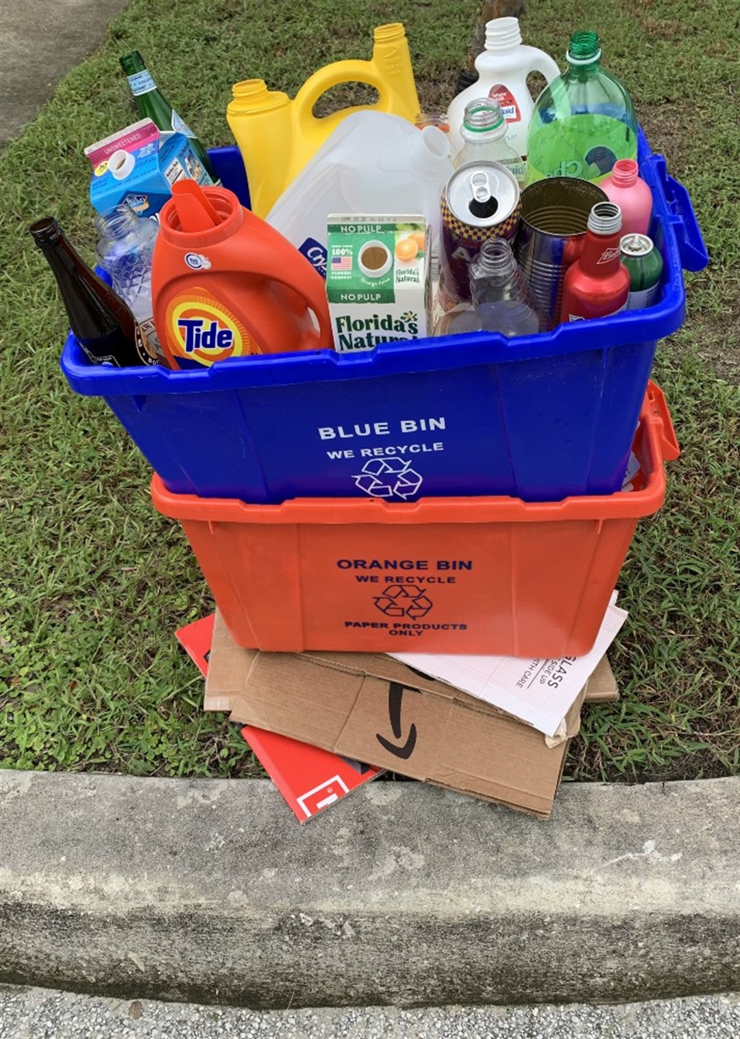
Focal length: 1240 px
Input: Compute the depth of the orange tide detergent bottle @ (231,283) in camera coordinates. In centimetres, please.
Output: 103.5 cm, roughly.
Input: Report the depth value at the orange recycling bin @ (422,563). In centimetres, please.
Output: About 119.2 cm.
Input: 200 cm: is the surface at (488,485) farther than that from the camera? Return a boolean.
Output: False
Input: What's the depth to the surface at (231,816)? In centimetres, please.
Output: Estimated at 122.9 cm.
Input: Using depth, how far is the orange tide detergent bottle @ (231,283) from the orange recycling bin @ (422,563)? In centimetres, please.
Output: Somewhere around 33.1 cm.
